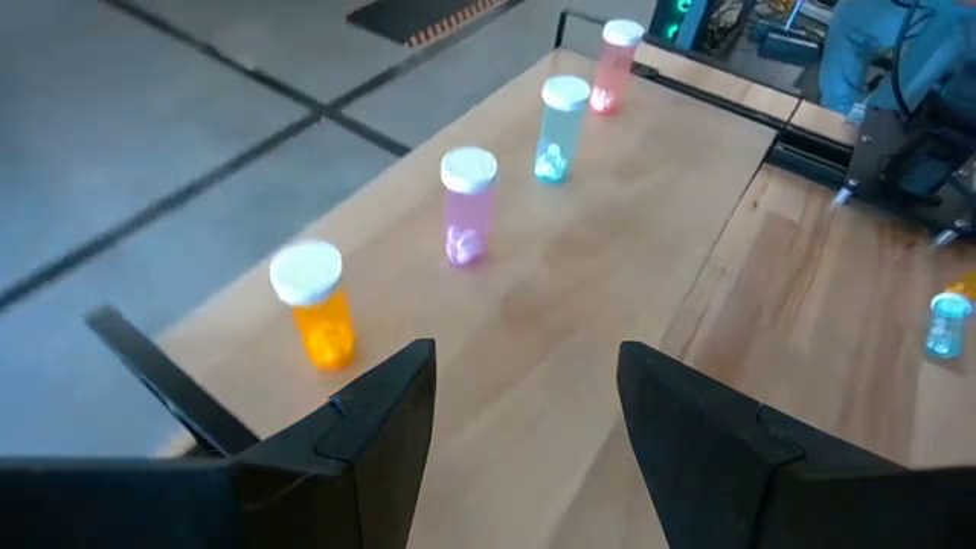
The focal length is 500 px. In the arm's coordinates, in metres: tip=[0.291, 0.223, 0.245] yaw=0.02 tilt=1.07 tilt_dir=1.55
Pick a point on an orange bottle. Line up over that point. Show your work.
Orange bottle: pixel (307, 264)
Spot straight below the gripper: (501, 515)
Error right in the picture ≈ -0.078 m
Error up in the picture ≈ 0.070 m
Picture right, in the arm's axes = (cos(yaw), sin(yaw)) = (cos(0.02), sin(0.02)) = (1.000, 0.020)
Picture up, in the arm's axes = (-sin(yaw), cos(yaw)) = (-0.020, 1.000)
Move = error right × picture right + error up × picture up = -0.078 × (1.000, 0.020) + 0.070 × (-0.020, 1.000) = (-0.079, 0.068) m
New position = tip + move = (0.291, 0.223) + (-0.079, 0.068) = (0.212, 0.291) m
Distance to move = √((-0.079)² + 0.068²) = 0.104 m
Lined up before the move (within 0.02 m)? 0.104 ≥ 0.02, so no
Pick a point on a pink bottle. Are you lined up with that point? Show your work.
Pink bottle: pixel (468, 165)
Spot straight below the gripper: (501, 515)
Error right in the picture ≈ -0.017 m
Error up in the picture ≈ 0.134 m
Picture right, in the arm's axes = (cos(yaw), sin(yaw)) = (cos(0.02), sin(0.02)) = (1.000, 0.020)
Picture up, in the arm's axes = (-sin(yaw), cos(yaw)) = (-0.020, 1.000)
Move = error right × picture right + error up × picture up = -0.017 × (1.000, 0.020) + 0.134 × (-0.020, 1.000) = (-0.020, 0.134) m
New position = tip + move = (0.291, 0.223) + (-0.020, 0.134) = (0.271, 0.357) m
Distance to move = √((-0.020)² + 0.134²) = 0.135 m
Lined up (within 0.02 m)? 0.135 ≥ 0.02, so no
